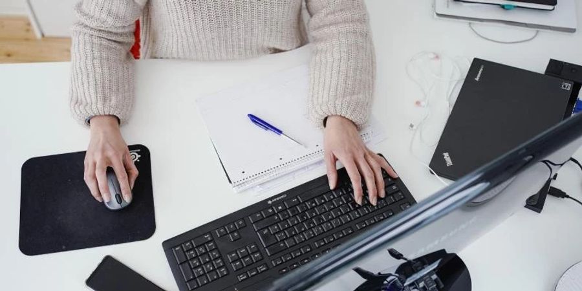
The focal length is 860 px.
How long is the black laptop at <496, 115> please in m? 0.30 m.
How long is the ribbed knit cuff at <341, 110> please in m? 0.12 m.
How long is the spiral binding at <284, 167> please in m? 0.28 m.
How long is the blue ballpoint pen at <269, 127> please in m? 0.13 m.
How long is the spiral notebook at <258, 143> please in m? 0.33 m.
